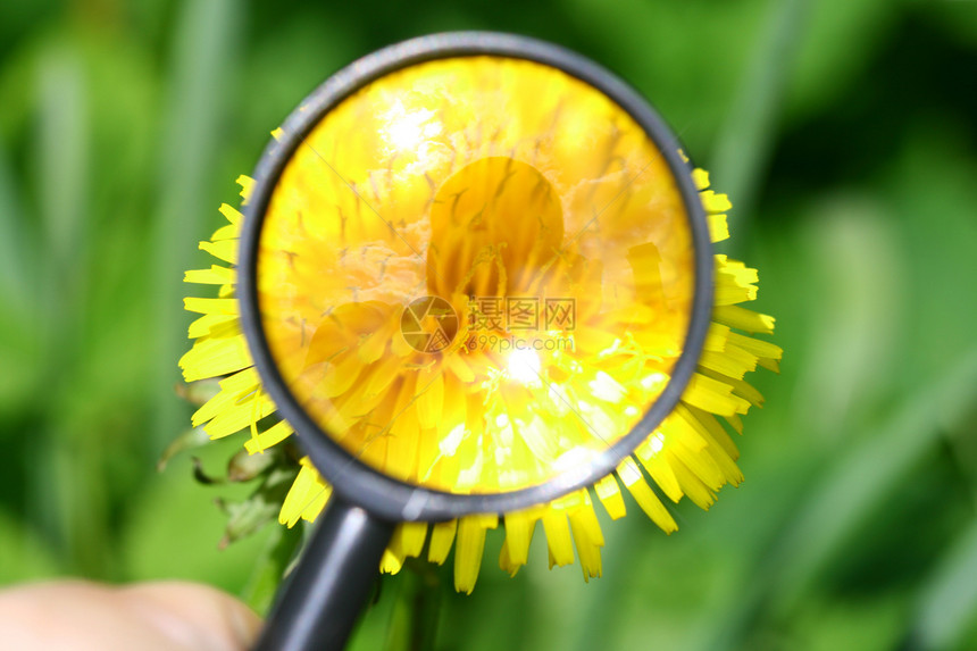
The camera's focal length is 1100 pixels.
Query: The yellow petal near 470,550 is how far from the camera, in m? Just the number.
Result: 0.096
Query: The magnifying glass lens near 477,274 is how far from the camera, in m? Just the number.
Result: 0.095
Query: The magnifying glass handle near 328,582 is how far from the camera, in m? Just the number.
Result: 0.082
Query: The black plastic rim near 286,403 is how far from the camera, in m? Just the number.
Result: 0.089
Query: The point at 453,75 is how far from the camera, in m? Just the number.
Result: 0.094
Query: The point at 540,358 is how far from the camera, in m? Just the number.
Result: 0.093
